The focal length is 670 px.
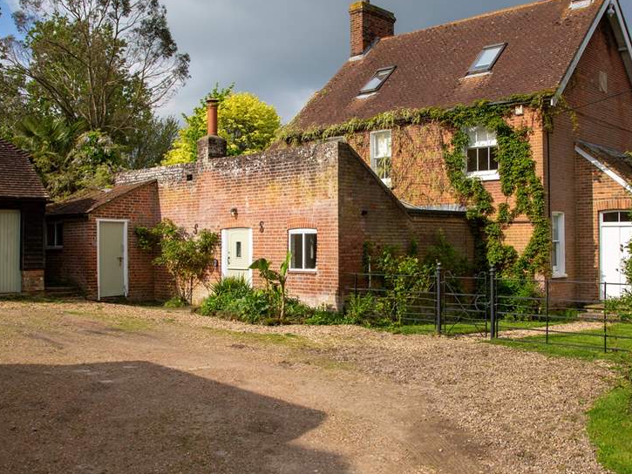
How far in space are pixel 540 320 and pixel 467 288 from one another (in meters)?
1.99

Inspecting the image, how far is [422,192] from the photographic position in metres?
19.0

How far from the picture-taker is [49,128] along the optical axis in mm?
25762

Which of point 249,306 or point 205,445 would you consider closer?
point 205,445

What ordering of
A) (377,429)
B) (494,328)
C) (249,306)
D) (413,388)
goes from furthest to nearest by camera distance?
(249,306) > (494,328) > (413,388) > (377,429)

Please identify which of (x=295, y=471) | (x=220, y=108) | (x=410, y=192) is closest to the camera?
(x=295, y=471)

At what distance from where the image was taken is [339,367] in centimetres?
980

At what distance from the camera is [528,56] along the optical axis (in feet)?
59.6

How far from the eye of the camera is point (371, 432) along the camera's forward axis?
22.1 feet

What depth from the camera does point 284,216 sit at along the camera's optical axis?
1571 cm

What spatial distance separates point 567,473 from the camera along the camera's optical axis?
5709 mm

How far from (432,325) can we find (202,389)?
690 cm

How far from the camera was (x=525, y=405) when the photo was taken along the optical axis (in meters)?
7.72

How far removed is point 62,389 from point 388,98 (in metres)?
14.6

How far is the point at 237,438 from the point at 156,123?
140 ft

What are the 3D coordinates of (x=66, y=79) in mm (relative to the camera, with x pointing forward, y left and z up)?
(36587, 13418, 8509)

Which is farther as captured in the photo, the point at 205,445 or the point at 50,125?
the point at 50,125

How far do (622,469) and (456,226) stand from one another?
38.4 feet

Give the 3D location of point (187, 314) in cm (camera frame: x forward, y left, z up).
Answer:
(1602, 301, -184)

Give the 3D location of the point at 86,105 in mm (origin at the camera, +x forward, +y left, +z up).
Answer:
(36885, 12443, 7159)

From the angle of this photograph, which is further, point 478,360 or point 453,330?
point 453,330

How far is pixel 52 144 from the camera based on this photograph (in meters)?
25.6

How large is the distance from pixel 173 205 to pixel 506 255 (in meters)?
9.27
